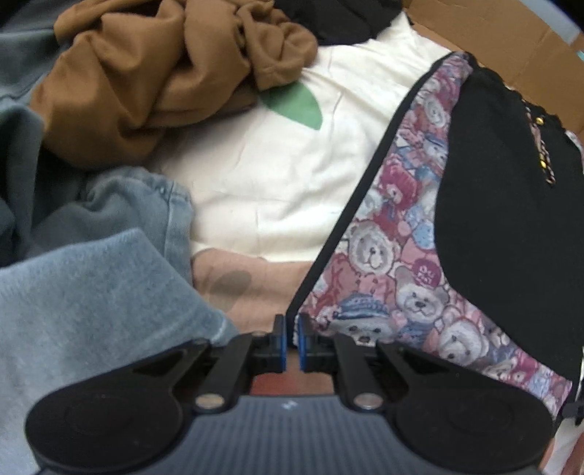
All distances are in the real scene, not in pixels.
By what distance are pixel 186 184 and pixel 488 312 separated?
10.53 inches

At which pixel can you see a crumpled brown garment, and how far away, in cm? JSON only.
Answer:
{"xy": [145, 73], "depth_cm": 11.4}

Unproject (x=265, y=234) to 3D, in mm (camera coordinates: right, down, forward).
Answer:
(-17, -15, 180)

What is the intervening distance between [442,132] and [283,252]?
0.21 m

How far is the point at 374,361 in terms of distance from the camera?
0.280ft

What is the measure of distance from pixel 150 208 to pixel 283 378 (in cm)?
13.2

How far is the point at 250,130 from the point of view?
0.641 feet

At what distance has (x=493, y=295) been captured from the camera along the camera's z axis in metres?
0.19

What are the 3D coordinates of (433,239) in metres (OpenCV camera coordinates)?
(0.115, -0.013, 0.195)

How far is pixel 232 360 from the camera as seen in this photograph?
0.08 m

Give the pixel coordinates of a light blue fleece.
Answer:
[84, 314]

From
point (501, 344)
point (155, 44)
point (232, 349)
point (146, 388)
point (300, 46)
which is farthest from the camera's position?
point (300, 46)

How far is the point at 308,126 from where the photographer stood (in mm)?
201

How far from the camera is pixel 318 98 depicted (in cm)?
21.0

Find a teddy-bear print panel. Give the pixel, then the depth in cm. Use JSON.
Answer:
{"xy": [386, 251], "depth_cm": 18.3}

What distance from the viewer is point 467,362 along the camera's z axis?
16.4cm

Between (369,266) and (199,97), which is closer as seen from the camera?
(199,97)

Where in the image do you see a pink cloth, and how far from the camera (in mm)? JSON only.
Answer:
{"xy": [248, 288], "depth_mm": 170}

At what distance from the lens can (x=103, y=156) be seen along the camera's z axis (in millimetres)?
127

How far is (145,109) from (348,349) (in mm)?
169

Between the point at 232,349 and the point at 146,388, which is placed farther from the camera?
the point at 232,349
